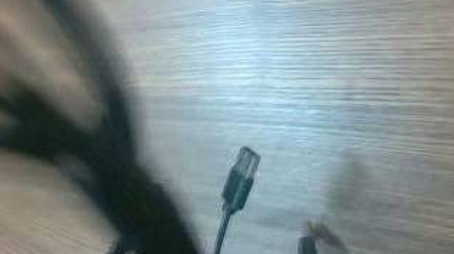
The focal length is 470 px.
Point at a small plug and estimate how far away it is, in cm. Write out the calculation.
Position in the image: (240, 181)
Edge pixels: (228, 212), (251, 150)
Size in pixels = sqrt((251 - 228)**2 + (212 - 150)**2) = 66 px
Physical size ~ 4.5 cm
Depth = focal length * physical size / size in pixels = 470 * 4.5 / 66 = 32.0 cm
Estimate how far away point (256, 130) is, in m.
0.302
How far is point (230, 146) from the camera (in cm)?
31.2
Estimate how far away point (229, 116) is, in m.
0.314
